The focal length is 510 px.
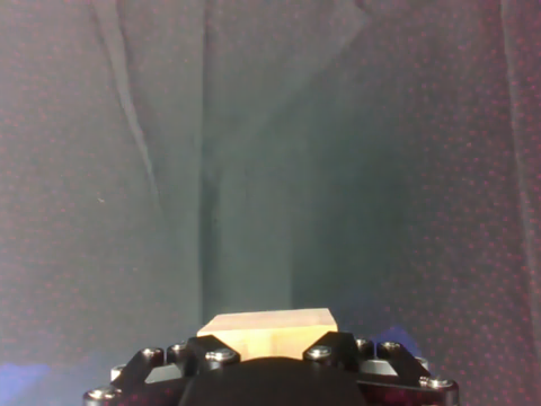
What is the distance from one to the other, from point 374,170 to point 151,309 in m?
0.176

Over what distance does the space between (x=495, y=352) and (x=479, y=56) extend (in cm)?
20.0

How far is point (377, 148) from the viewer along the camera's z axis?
0.348m

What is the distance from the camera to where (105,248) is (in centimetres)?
34.6

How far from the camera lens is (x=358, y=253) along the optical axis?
13.41 inches

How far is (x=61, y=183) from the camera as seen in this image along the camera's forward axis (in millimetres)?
351

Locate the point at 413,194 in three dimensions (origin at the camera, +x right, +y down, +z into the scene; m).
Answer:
(0.097, -0.006, 0.344)

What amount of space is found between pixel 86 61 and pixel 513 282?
328 millimetres

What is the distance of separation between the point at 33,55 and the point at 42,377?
0.718 feet

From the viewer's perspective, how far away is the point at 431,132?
1.142ft

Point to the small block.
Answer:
(267, 332)

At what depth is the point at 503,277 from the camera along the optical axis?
1.102 feet

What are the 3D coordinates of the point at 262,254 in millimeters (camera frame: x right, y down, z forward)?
(-6, 34, 342)

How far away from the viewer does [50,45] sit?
1.189 ft

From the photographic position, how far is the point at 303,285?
339 mm
